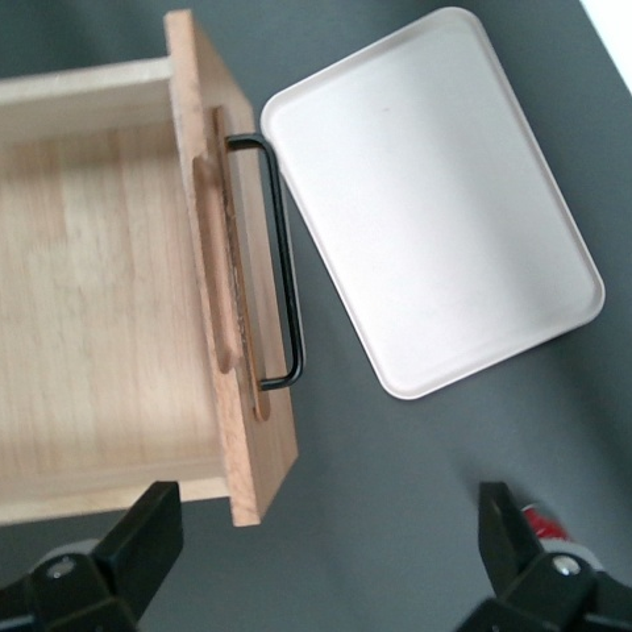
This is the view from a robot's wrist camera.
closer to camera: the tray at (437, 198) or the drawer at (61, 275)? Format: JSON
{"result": "drawer"}
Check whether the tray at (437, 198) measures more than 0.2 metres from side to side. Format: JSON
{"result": true}
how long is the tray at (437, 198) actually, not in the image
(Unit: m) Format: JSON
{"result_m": 0.395}
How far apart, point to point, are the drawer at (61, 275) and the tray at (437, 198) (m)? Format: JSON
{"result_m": 0.389}
